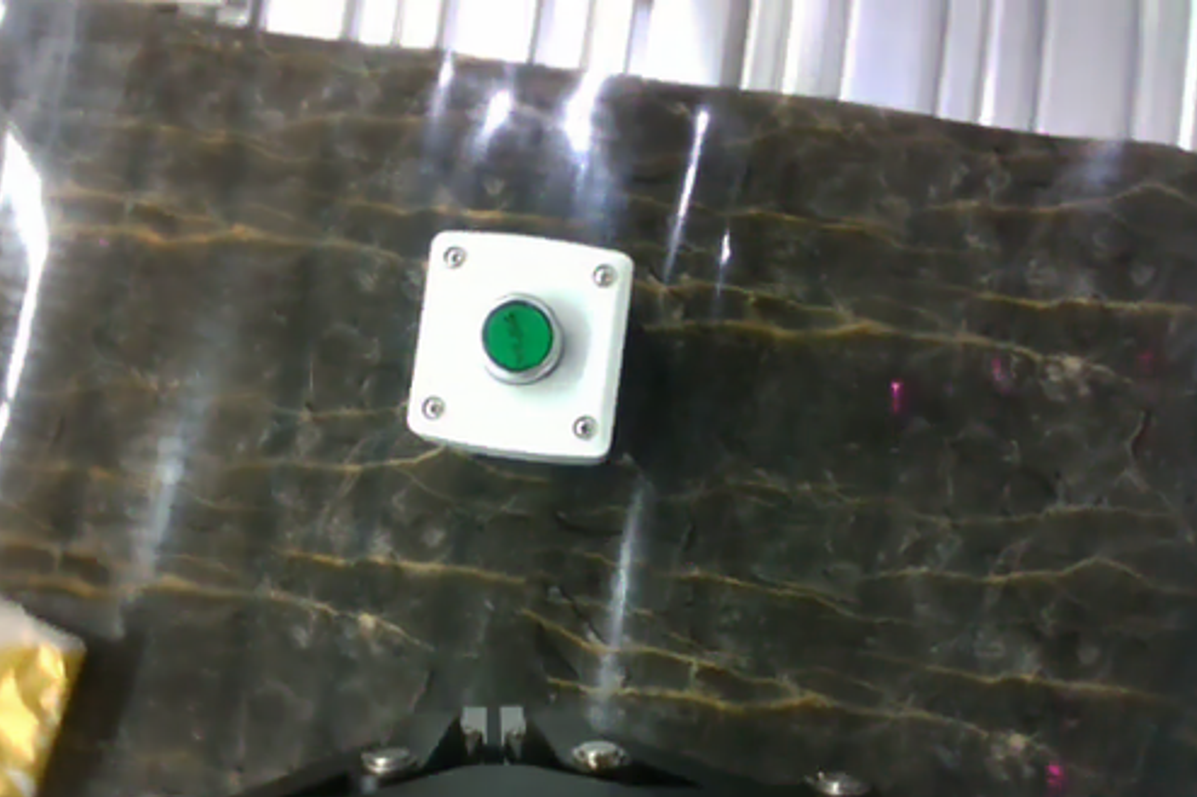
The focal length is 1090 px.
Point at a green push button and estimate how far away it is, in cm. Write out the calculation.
Position in the image: (519, 335)
Edge pixels: (520, 299), (520, 381)
Span in pixels = 381 - 299 = 82 px
Physical span ≈ 2.7 cm
Depth = focal length × physical span / span in pixels = 1090 × 2.7 / 82 = 35.9 cm
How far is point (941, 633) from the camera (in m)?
0.422
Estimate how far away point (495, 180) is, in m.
0.446
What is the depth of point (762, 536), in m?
0.427
